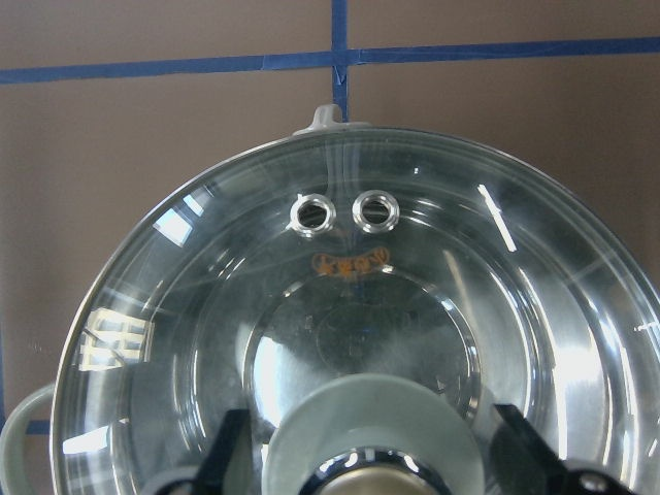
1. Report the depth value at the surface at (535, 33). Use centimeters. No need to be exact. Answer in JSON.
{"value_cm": 30}
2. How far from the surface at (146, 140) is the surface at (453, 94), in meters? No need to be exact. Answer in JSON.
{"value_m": 0.20}
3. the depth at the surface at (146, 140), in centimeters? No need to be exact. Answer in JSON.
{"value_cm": 32}
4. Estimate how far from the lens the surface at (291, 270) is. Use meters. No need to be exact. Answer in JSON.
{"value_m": 0.25}
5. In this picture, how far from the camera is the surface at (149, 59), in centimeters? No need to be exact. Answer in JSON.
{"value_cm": 31}
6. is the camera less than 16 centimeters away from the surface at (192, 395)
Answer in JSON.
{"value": false}
